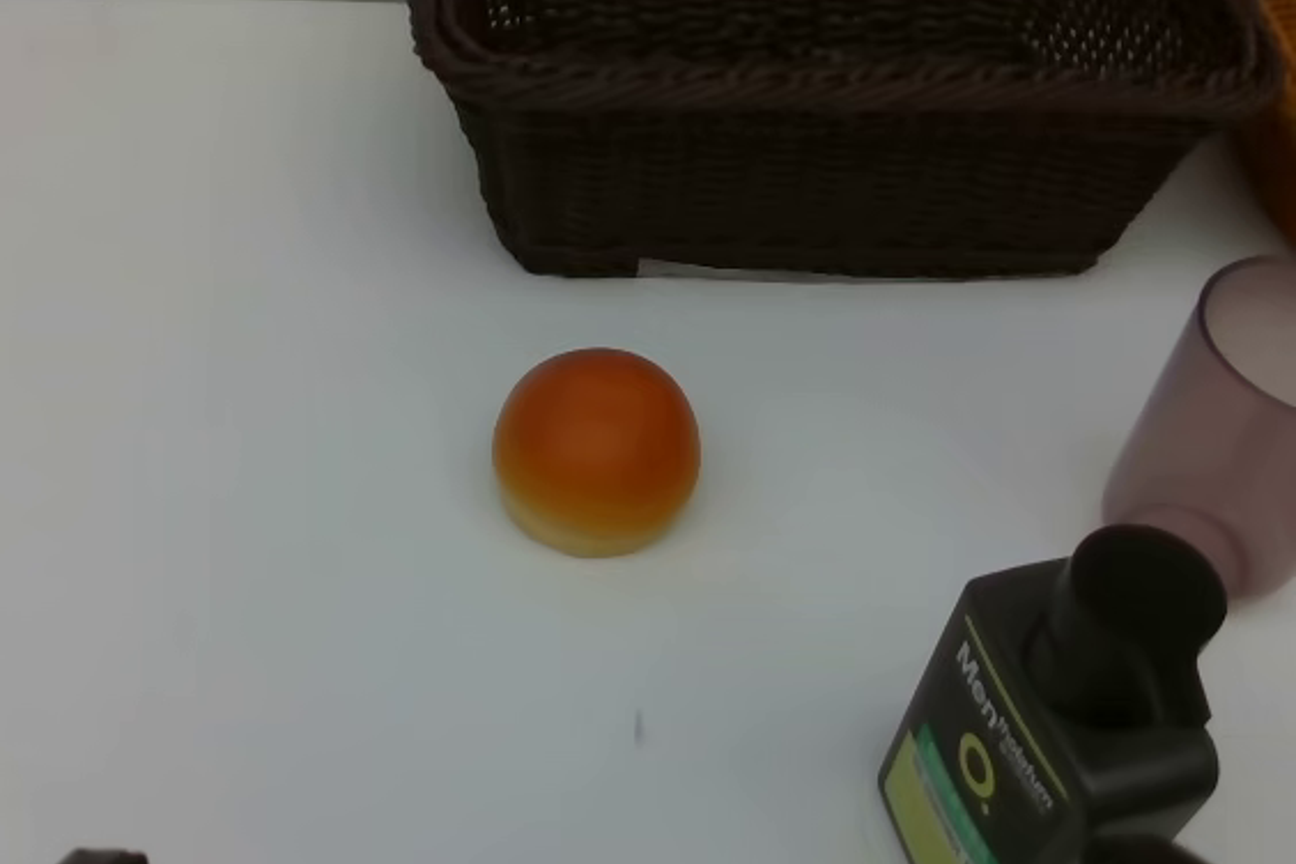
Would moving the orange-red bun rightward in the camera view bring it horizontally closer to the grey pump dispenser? yes
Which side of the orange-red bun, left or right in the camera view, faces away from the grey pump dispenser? left
